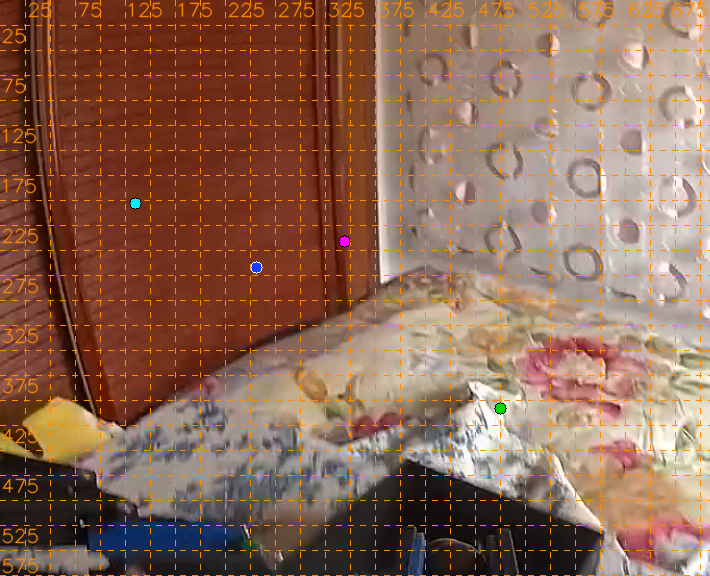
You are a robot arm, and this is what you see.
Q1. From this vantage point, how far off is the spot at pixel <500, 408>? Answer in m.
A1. approx. 0.963 m

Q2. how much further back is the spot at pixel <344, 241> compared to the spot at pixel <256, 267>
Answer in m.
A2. approx. 0.223 m

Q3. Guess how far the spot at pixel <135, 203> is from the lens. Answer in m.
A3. approx. 1.000 m

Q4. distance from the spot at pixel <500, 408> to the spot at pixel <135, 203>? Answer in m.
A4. approx. 0.763 m

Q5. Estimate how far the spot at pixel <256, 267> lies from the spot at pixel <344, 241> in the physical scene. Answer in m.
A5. approx. 0.303 m

